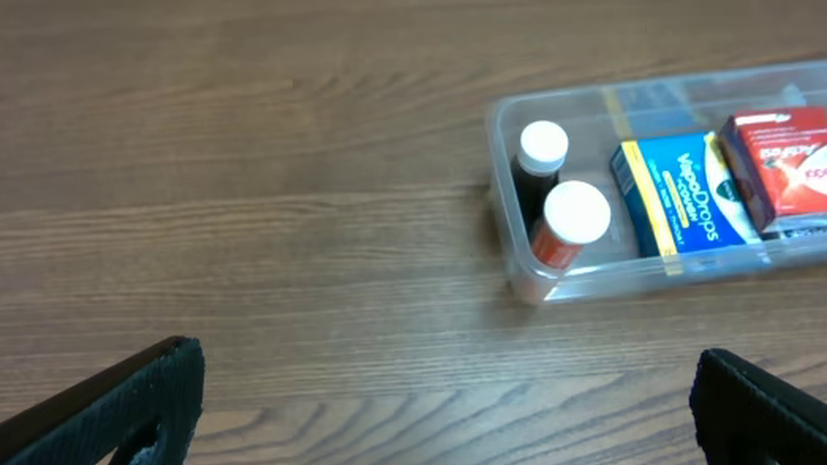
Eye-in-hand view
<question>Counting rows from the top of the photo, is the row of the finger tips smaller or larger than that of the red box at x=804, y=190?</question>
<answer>larger</answer>
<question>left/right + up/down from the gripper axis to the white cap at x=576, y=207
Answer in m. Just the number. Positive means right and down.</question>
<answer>+0.068, +0.057</answer>
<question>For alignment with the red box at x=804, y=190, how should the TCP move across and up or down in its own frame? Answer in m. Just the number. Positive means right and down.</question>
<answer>+0.250, +0.088</answer>
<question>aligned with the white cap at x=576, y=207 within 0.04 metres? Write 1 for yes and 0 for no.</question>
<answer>0</answer>
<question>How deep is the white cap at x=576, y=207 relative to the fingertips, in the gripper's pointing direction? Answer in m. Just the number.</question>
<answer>0.166</answer>
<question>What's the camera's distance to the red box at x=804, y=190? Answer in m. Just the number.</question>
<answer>0.356</answer>
